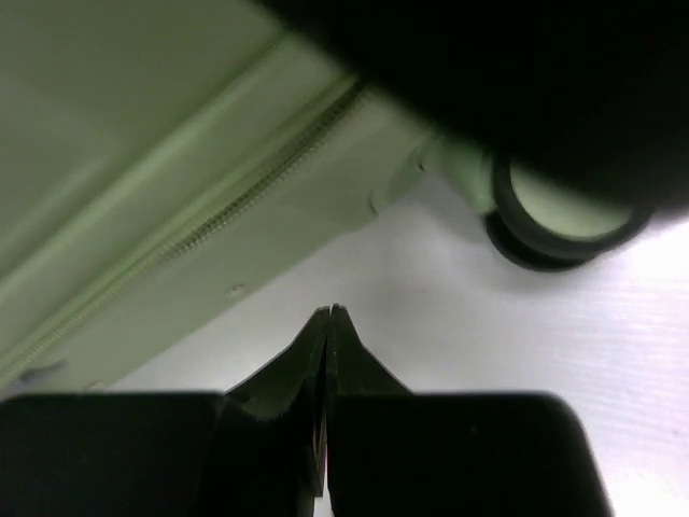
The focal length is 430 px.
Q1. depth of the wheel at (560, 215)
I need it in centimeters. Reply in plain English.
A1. In camera coordinates, the wheel at (560, 215) has a depth of 16.0 centimeters.

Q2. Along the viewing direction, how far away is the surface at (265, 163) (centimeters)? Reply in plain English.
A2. Measured from the camera, the surface at (265, 163) is 13.4 centimeters away.

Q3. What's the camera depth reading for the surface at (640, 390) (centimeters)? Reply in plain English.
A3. In camera coordinates, the surface at (640, 390) has a depth of 17.0 centimeters.

